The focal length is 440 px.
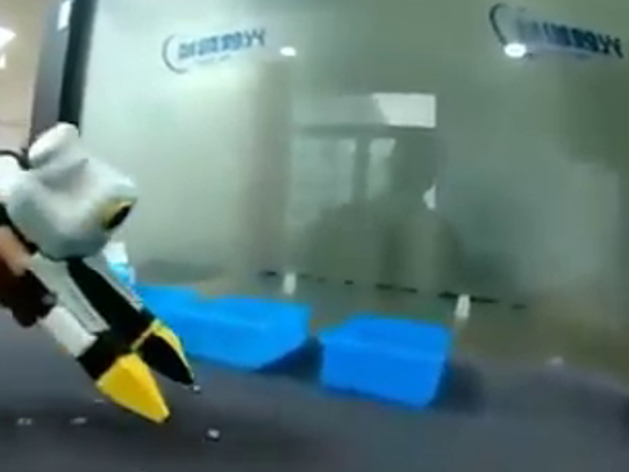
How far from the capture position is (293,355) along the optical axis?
517mm

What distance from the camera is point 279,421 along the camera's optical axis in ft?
1.014

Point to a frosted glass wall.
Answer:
(405,118)

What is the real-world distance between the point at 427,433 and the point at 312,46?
0.664 meters

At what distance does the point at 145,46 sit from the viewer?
883 millimetres

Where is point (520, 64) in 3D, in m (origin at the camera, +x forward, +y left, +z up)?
(0.626, -0.352, 0.288)

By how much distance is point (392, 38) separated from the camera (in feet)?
2.295

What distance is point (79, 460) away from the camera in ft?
0.655

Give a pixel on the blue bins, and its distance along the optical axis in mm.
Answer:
(384, 359), 383 mm

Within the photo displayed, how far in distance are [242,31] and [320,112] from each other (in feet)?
0.799

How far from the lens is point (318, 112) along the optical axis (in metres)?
0.743

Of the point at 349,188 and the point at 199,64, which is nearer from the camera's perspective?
the point at 349,188

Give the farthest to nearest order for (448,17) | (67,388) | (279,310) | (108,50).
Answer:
(108,50)
(448,17)
(279,310)
(67,388)

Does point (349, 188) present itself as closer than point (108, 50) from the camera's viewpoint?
Yes

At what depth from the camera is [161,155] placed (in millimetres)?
856

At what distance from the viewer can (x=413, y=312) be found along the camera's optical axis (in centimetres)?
68.2

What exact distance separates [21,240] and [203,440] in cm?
18.3

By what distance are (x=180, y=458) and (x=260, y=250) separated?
1.828ft

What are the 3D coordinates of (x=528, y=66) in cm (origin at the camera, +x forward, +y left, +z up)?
(62.1, -36.5, 28.5)
